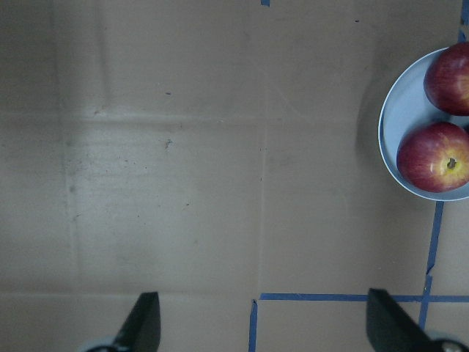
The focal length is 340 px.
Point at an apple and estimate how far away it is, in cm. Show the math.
Pixel: (434, 152)
Edges: (432, 123), (432, 191)
Size in pixels = 191 − 123 = 68 px
Physical size ≈ 7.6 cm
Distance from the camera = focal length × physical size ÷ size in pixels = 340 × 7.6 ÷ 68 = 38.0 cm
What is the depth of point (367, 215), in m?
0.444
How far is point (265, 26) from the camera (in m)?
0.398
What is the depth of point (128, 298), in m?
0.465
